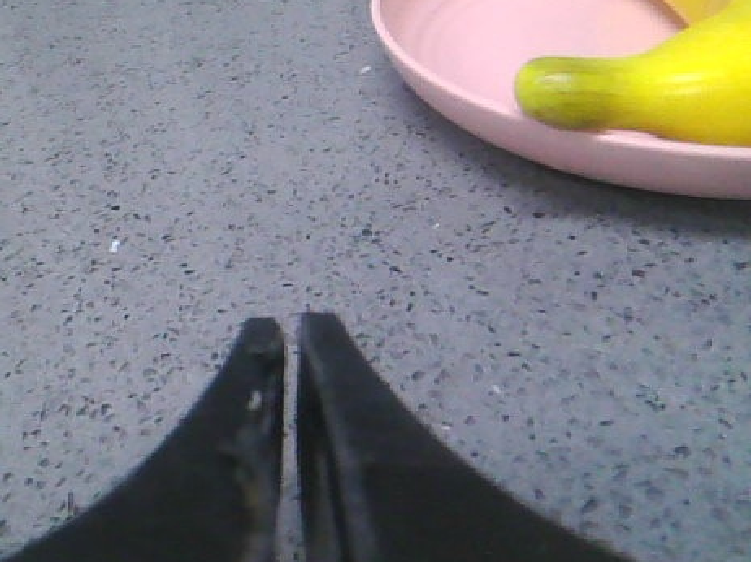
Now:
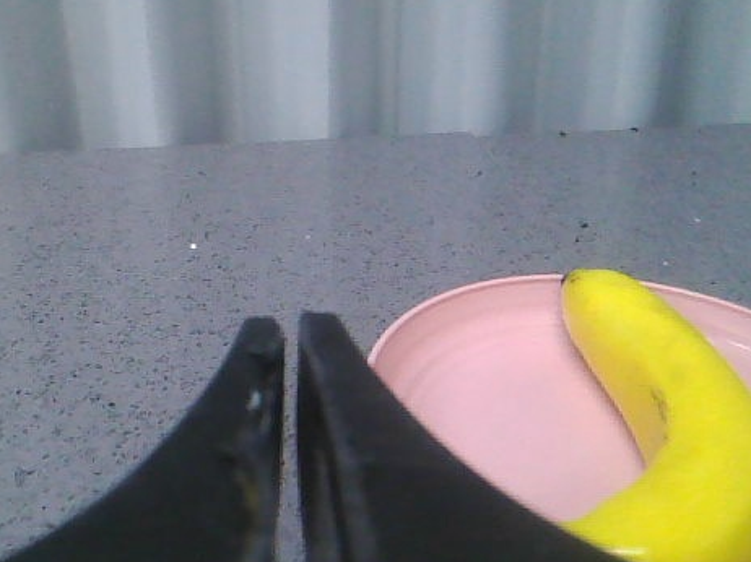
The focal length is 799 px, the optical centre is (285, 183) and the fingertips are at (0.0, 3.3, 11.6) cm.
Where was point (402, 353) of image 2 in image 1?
out of view
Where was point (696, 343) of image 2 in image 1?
out of view
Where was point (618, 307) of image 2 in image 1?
out of view
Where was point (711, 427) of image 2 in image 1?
out of view
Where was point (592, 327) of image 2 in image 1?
out of view
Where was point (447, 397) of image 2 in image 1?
[464, 32]
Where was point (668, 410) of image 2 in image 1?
out of view
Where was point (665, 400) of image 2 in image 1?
out of view
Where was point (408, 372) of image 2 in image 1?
[417, 14]
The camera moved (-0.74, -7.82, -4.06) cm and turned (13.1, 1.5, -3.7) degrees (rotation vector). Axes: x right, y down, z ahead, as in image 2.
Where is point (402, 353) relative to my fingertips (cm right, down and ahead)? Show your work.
Match in image 1: out of view, so can't triangulate
Depth ≈ 35.7 cm
Right of the camera = (x - centre x) × depth / focal length = (402 - 285) × 35.7 / 799 = 5.2 cm
Down from the camera = (y - centre y) × depth / focal length = (353 - 183) × 35.7 / 799 = 7.6 cm
Offset = (right, down, depth) - fingertips = (5.2, 7.6, 35.7) - (0.0, 3.3, 11.6) = (5.2, 4.3, 24.1) cm
Between the fingers? no
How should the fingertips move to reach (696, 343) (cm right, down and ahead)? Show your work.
Match in image 1: out of view, so can't triangulate
Depth ≈ 31.0 cm
Right of the camera ≈ 15.7 cm
Down from the camera ≈ 6.1 cm
Offset = (right, down, depth) - fingertips = (15.7, 6.1, 31.0) - (0.0, 3.3, 11.6) = (15.7, 2.8, 19.4) cm
Between the fingers? no
